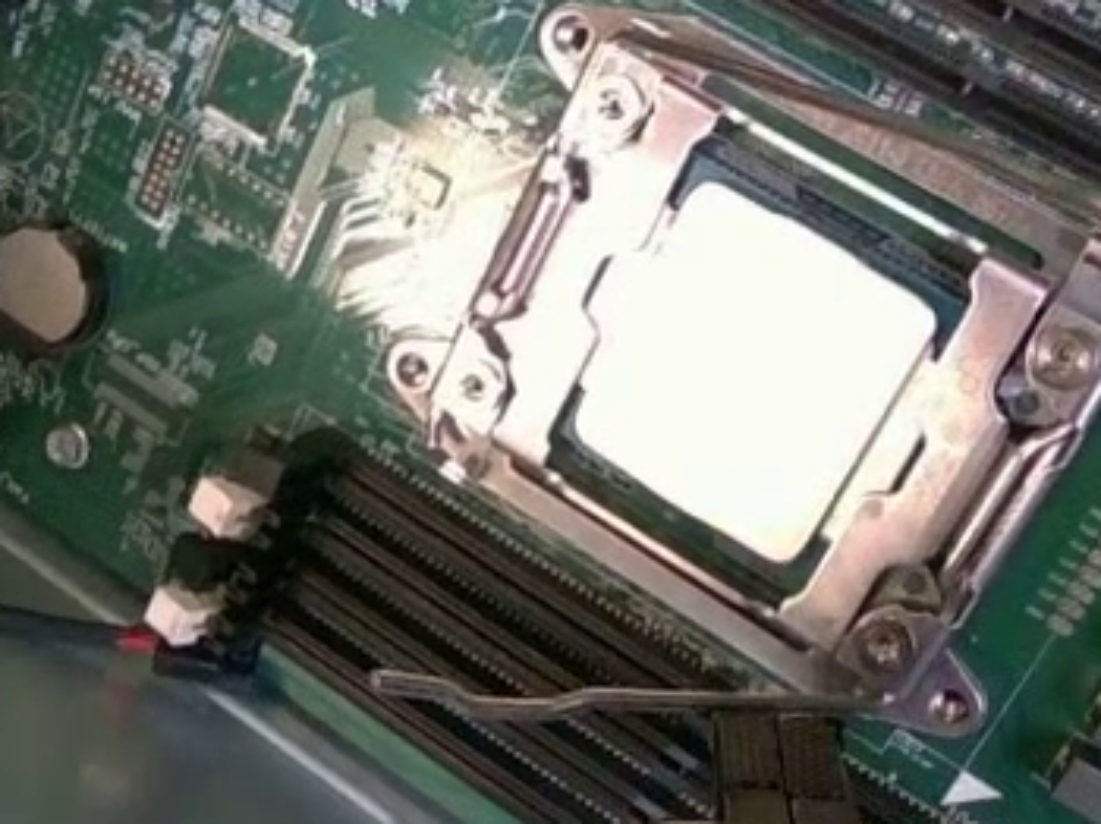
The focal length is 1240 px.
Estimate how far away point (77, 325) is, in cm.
20.4
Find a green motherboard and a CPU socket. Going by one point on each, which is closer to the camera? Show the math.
Green motherboard: pixel (275, 111), depth ≈ 19.3 cm
CPU socket: pixel (797, 404), depth ≈ 16.7 cm
Depths: 16.7 < 19.3
Closer: CPU socket
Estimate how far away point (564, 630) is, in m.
0.185
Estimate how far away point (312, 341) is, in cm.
19.7
